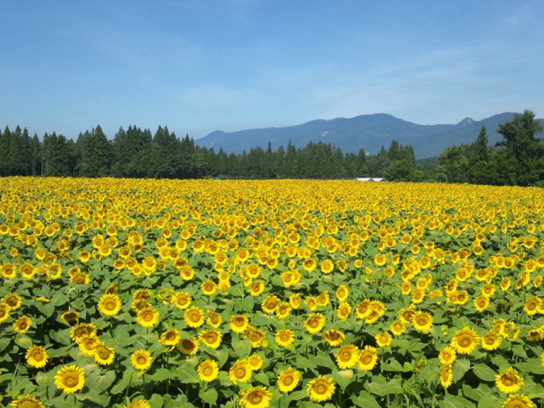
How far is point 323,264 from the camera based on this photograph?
5475 mm

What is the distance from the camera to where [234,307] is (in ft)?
13.6

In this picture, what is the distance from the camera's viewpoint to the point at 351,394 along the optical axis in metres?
3.07

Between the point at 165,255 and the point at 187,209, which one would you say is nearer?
the point at 165,255

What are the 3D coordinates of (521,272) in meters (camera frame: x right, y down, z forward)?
(3.42, 0.94, 5.53)

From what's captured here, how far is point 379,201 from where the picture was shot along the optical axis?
16672 millimetres

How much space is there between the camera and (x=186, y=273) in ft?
15.6

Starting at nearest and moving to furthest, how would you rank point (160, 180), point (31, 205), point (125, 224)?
point (125, 224), point (31, 205), point (160, 180)

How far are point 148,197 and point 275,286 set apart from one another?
34.5 ft

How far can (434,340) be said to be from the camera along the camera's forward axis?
3.45 meters

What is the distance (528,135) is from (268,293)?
71.5 metres

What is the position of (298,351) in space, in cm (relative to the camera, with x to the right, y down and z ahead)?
(22, 122, 333)

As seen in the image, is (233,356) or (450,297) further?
(450,297)

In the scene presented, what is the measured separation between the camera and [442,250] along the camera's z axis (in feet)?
20.1

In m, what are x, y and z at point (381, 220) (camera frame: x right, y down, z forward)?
(3.16, 0.47, 11.57)

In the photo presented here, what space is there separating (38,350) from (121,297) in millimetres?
1547

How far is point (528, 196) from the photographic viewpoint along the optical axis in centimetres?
2380

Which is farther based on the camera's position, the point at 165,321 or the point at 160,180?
the point at 160,180

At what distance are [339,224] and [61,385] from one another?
26.8ft

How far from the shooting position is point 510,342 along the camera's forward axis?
341 centimetres

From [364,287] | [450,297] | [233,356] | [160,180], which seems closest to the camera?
[233,356]

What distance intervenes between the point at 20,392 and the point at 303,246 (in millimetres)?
4089

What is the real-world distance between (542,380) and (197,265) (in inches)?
164
